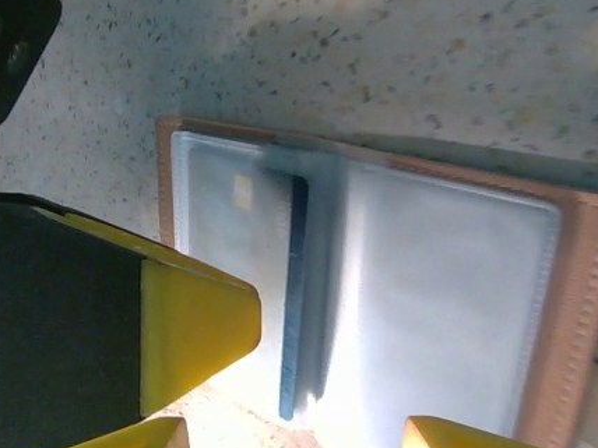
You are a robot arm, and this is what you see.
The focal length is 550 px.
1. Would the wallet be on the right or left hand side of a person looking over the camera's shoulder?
Right
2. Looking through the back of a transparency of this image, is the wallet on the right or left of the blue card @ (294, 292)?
Left
